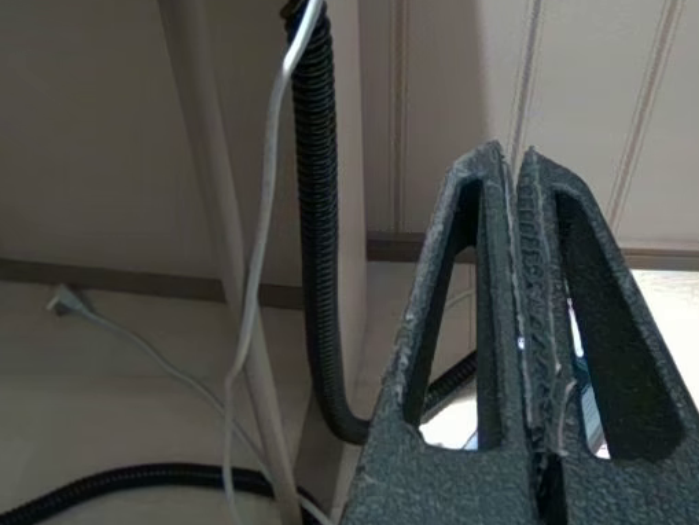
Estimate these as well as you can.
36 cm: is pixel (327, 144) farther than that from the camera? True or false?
true
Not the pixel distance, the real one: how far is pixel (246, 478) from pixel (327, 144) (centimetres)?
48.0
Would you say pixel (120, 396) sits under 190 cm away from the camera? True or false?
true
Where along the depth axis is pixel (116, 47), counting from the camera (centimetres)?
80.0
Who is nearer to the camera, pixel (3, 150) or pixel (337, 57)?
pixel (337, 57)
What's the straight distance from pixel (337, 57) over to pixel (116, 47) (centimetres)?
27.1
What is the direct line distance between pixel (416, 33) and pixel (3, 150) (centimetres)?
43.2
